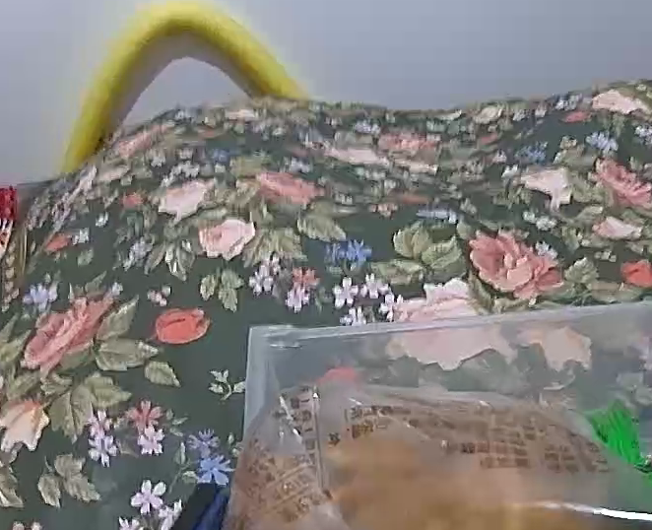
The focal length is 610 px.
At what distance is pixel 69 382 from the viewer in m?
0.28

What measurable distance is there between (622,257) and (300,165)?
24.3cm

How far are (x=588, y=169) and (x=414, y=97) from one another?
100.9 cm

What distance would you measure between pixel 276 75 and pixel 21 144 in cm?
60.0

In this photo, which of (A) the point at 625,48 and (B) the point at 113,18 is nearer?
(B) the point at 113,18

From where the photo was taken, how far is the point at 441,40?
1.32m

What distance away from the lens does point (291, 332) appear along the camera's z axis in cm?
20.3

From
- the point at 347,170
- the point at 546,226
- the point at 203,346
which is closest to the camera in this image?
the point at 203,346

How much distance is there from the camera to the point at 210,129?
1.785 feet

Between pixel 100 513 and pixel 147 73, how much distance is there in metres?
1.17

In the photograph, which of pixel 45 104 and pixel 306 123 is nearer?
pixel 306 123

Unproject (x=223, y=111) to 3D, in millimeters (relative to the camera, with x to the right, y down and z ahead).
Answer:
(-107, -156, 599)

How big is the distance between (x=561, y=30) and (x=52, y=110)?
120.0 cm

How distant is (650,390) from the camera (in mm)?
234

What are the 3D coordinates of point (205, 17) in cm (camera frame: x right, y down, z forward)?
(-26.3, -51.7, 117.7)

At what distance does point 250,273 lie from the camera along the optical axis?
0.33 metres

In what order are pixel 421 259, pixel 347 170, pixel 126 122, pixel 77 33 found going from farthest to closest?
1. pixel 126 122
2. pixel 77 33
3. pixel 347 170
4. pixel 421 259

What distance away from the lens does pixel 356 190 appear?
16.63 inches

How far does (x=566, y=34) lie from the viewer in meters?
1.35

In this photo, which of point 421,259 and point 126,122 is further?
point 126,122

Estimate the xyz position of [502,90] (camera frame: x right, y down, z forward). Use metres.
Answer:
(0.424, -0.443, 1.419)

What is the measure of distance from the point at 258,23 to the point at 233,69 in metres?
0.11

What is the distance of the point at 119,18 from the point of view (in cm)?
114.7
